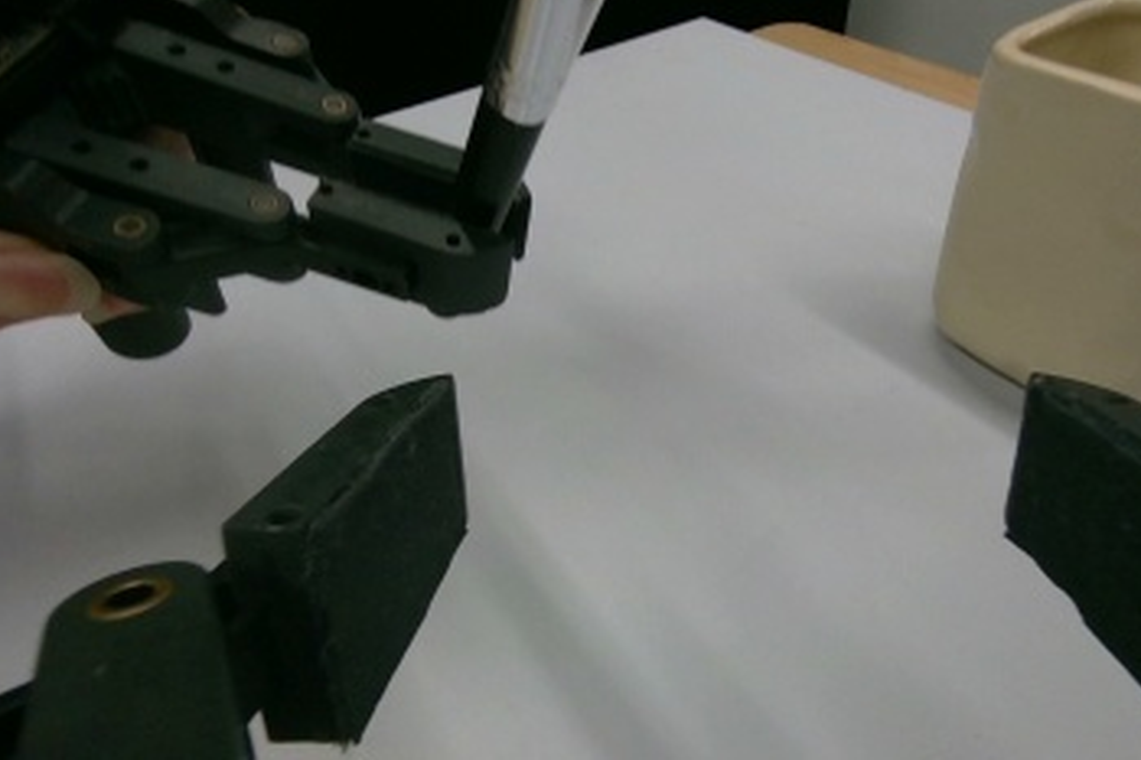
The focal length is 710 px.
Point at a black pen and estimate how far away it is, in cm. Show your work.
Pixel: (555, 34)
Opposite edges: (485, 76), (554, 107)
Size in pixels = √((554 - 485)² + (107 - 76)²) = 76 px
Actual size ≈ 1.2 cm
Distance = focal length × actual size / size in pixels = 710 × 1.2 / 76 = 11.2 cm
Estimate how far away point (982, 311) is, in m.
0.242
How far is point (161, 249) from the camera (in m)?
0.128
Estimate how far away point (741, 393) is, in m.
0.255
